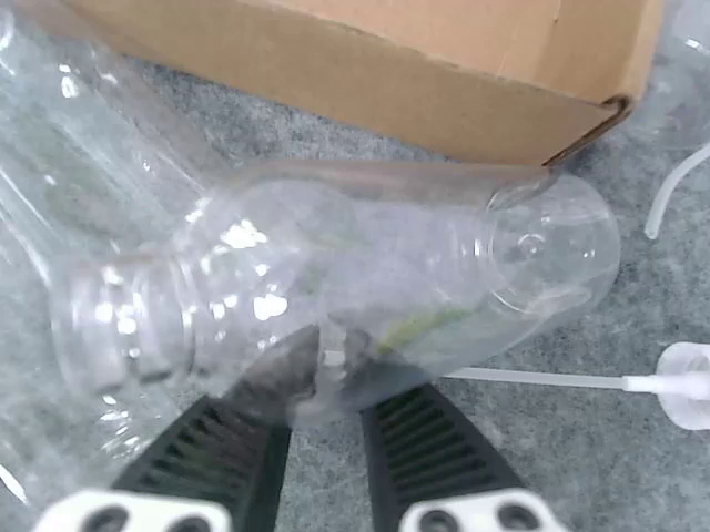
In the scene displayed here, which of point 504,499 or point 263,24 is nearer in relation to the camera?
point 504,499

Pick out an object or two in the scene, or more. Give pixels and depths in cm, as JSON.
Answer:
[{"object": "brown cardboard box", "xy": [366, 67], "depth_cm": 11.5}]

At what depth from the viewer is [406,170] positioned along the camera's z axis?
0.147 metres

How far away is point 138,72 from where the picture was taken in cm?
14.6

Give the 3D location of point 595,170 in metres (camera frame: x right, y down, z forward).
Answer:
(0.069, -0.029, 0.150)

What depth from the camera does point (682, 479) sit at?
142mm

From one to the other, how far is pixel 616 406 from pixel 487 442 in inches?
2.78

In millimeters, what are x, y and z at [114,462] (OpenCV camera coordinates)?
(-66, 52, 133)

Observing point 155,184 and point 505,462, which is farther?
point 155,184

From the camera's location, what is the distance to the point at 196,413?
0.323ft

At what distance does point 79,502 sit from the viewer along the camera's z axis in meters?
0.072

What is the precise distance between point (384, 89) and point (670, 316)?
0.345 ft

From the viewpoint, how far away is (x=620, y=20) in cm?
11.4

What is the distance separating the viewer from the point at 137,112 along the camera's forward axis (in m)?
0.143

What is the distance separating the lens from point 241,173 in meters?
0.145

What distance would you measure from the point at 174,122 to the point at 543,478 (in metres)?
0.145

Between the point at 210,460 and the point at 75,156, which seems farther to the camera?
the point at 75,156

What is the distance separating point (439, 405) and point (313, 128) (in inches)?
3.44
